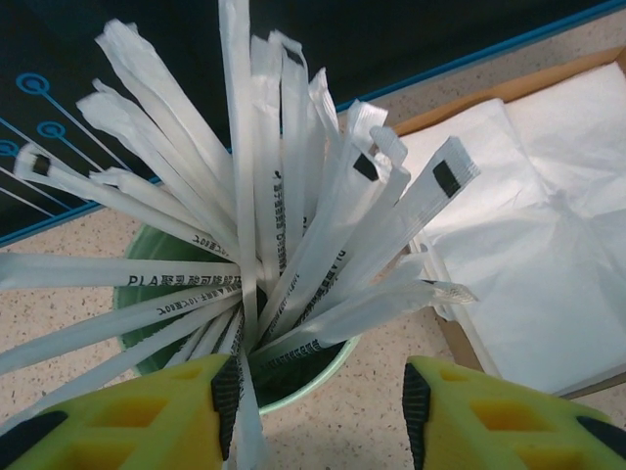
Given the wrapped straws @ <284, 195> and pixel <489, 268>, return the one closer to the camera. Pretty sure it's the wrapped straws @ <284, 195>.
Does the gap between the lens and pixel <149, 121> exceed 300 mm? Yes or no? no
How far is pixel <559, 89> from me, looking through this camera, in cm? Approximately 29.5 cm.
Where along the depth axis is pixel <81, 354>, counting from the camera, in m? Around 0.311 m.
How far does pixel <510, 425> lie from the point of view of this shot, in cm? Around 7.0 cm.
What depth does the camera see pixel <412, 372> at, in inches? Looks like 3.3 in.
